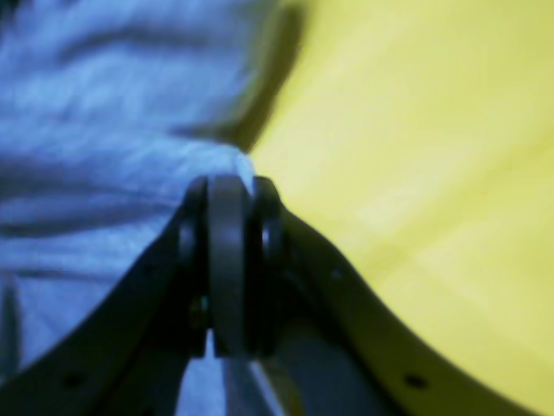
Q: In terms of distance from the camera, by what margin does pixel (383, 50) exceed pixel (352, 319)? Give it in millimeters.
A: Just about 138 mm.
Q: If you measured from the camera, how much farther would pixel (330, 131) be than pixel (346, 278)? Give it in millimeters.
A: Pixel (330, 131) sits 119 mm further back.
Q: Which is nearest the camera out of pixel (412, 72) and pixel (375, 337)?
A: Pixel (375, 337), by the look of it.
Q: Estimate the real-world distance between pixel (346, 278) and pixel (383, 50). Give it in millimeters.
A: I get 157 mm.
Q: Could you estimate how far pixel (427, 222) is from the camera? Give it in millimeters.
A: The depth is 179 mm.
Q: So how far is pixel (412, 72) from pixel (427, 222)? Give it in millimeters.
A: I get 71 mm.
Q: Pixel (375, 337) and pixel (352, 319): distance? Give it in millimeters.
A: The distance is about 5 mm.
